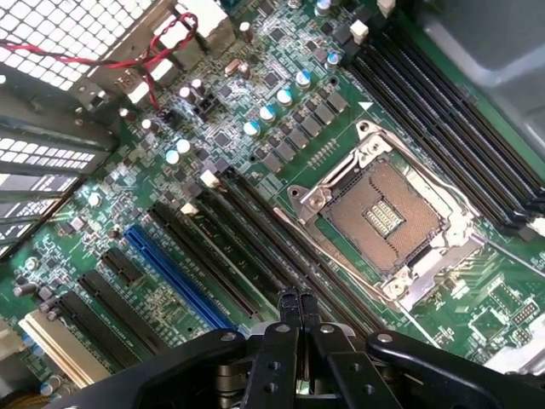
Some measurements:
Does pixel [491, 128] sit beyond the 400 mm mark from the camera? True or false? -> False.
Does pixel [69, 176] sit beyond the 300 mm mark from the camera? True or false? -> False.
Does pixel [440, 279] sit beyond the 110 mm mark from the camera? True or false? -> True.
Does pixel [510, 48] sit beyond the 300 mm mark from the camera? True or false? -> False.
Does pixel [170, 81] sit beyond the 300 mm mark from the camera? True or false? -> False.
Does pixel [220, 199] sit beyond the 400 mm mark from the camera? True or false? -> False.
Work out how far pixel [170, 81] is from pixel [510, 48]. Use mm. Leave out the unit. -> 179
